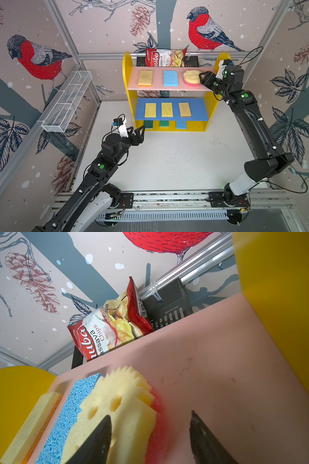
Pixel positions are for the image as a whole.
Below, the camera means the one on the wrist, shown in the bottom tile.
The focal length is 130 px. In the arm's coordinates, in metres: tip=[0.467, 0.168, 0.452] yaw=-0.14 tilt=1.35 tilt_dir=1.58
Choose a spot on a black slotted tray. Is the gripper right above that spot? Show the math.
Black slotted tray: pixel (168, 312)
Spot straight below the gripper: (171, 434)
Error right in the image ≈ 0.005 m (measured parallel to the ground, though from here the point appears left of the landing spot)
Error up in the image ≈ 0.262 m
Image right, in the arm's axes = (cos(yaw), sin(yaw)) = (cos(-0.14), sin(-0.14)) = (0.990, -0.140)
Image up, in the arm's axes = (-sin(yaw), cos(yaw)) = (0.140, 0.990)
Move = error right · image right + error up · image up = 0.005 · (0.990, -0.140) + 0.262 · (0.140, 0.990) = (0.042, 0.259) m
Target = tip + move = (0.467, 0.168) + (0.042, 0.259) = (0.509, 0.427) m
Distance to move = √(0.042² + 0.259²) = 0.262 m
Lined up (within 0.02 m)? 0.262 ≥ 0.02, so no
